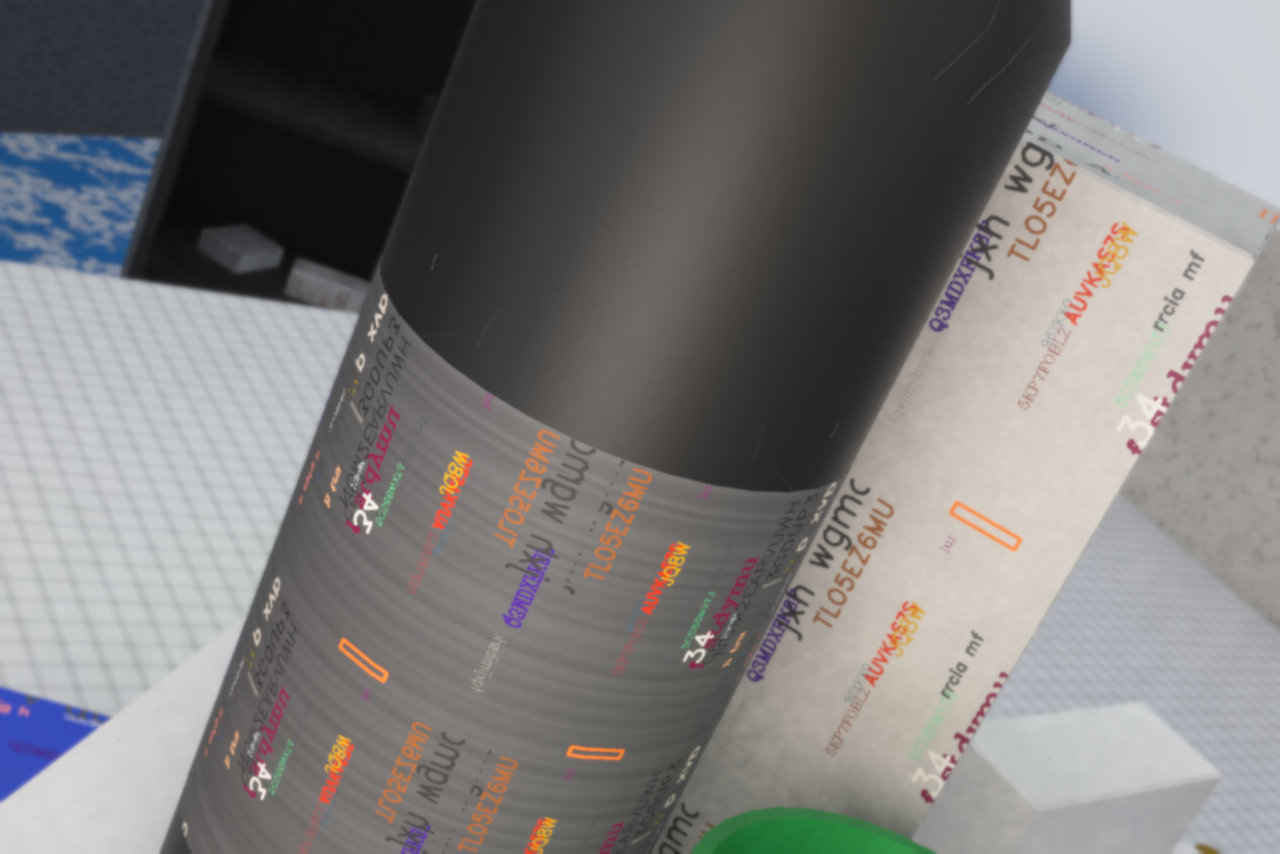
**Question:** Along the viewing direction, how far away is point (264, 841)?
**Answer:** Somewhere near 30.2 centimeters.

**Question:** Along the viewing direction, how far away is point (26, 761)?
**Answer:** Somewhere near 68.1 centimeters.

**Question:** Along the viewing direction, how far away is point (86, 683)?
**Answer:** Somewhere near 82.8 centimeters.

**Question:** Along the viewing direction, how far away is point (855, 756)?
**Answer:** Somewhere near 36.3 centimeters.

